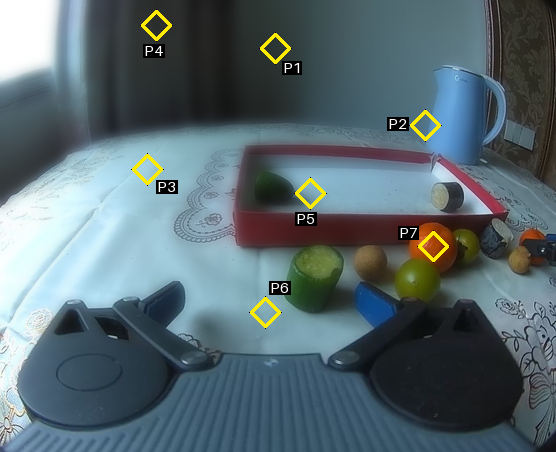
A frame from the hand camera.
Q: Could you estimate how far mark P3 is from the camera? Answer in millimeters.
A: Around 378 mm.
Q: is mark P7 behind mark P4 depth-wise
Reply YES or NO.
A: NO
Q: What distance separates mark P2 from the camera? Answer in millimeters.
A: It's 1024 mm away.
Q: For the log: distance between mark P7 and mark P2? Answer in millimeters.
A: Approximately 1156 mm.
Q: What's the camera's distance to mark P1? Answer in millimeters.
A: The camera is 1082 mm from mark P1.
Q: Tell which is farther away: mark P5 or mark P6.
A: mark P5
